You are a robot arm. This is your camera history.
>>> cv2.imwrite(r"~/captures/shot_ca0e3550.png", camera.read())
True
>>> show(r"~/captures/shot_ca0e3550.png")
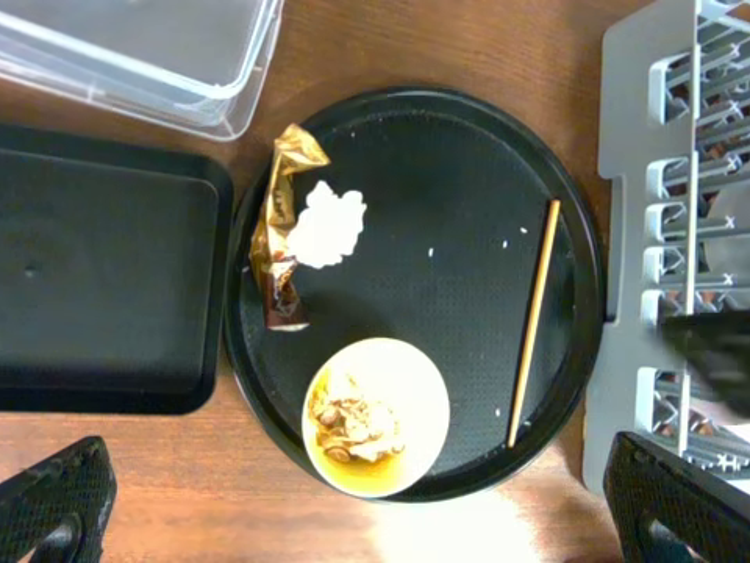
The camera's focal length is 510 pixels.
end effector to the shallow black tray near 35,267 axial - 26.1 centimeters.
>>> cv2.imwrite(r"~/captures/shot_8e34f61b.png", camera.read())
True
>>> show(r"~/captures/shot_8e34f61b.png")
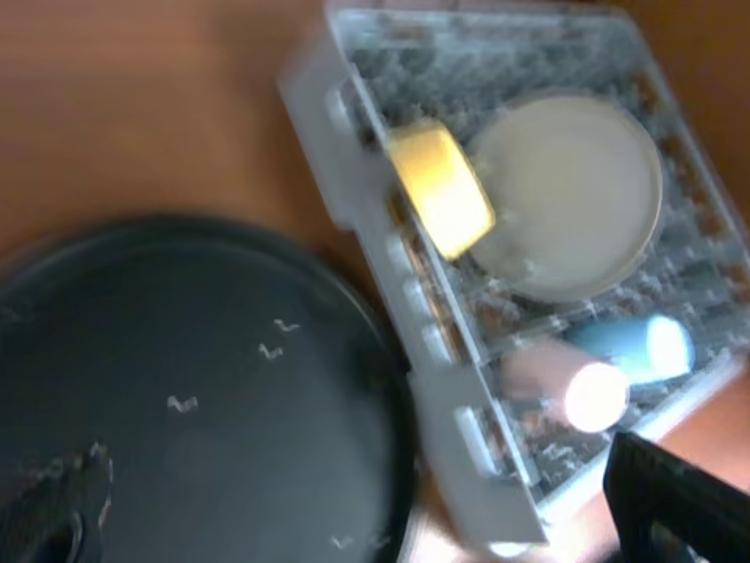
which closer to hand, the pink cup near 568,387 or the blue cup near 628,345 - The pink cup.
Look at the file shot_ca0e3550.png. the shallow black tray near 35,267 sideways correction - 23.8 centimeters left.
